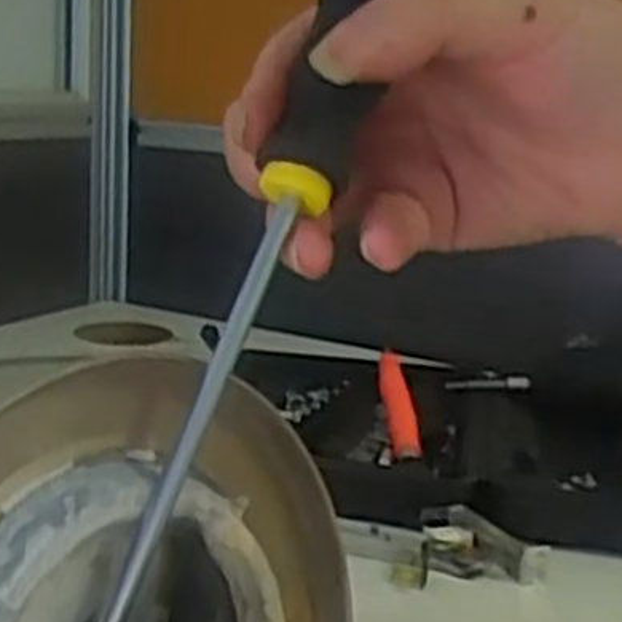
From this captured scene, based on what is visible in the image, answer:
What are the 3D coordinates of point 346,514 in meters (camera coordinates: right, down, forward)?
(0.017, 0.099, 0.549)

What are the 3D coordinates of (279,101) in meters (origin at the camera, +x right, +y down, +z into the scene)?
(-0.007, -0.049, 0.263)

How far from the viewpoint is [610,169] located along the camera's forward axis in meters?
0.291

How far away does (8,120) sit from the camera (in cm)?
89.0

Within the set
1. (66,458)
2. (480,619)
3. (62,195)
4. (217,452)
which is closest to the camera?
(66,458)

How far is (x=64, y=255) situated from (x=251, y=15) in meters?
0.266

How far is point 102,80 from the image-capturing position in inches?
38.71

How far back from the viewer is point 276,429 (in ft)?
0.930

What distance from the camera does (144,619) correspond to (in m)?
0.248

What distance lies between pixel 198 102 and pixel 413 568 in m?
0.659

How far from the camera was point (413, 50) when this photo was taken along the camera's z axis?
25.3cm

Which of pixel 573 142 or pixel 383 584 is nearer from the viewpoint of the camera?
pixel 573 142

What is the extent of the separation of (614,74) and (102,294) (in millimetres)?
780

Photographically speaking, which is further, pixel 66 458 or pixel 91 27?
pixel 91 27

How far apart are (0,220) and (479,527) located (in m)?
0.519

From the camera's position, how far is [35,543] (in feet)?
0.721

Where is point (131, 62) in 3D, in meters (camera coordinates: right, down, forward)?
(-0.169, -0.233, 1.044)

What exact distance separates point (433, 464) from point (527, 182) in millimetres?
322

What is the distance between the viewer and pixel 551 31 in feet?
0.874

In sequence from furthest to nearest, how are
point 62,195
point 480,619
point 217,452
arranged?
point 62,195 → point 480,619 → point 217,452

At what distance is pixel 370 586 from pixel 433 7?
0.298 m

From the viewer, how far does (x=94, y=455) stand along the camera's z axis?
244mm

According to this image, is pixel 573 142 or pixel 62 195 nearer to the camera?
pixel 573 142
